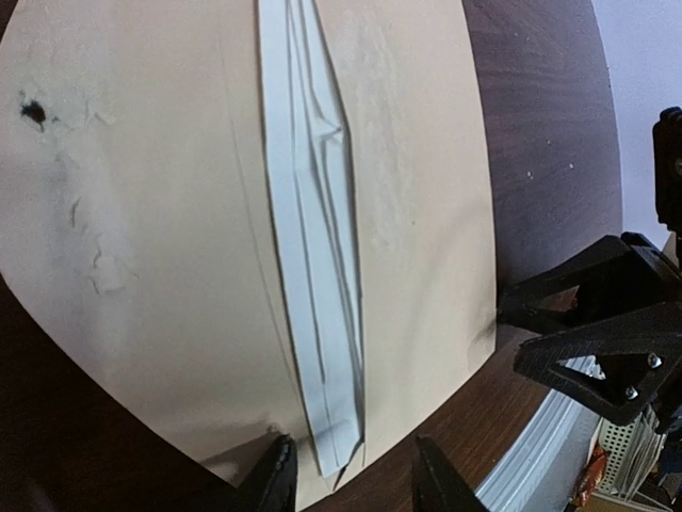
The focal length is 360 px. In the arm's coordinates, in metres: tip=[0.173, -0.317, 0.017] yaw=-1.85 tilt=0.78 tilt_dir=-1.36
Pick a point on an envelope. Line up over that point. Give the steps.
Envelope: at (141, 251)
Where the gripper would land: (327, 435)
Error right in the picture ≈ -0.049 m
Error up in the picture ≈ 0.059 m
Picture right, in the arm's axes = (cos(yaw), sin(yaw)) = (cos(-1.85), sin(-1.85)) = (-0.276, -0.961)
Picture up, in the arm's axes = (-sin(yaw), cos(yaw)) = (0.961, -0.276)
Move = error right · picture right + error up · picture up = -0.049 · (-0.276, -0.961) + 0.059 · (0.961, -0.276) = (0.070, 0.031) m
Goal = tip + move = (0.173, -0.317) + (0.070, 0.031) = (0.243, -0.286) m
Distance to move = √(0.070² + 0.031²) = 0.077 m
Lined up before moving (within 0.02 m)? 0.077 ≥ 0.02, so no
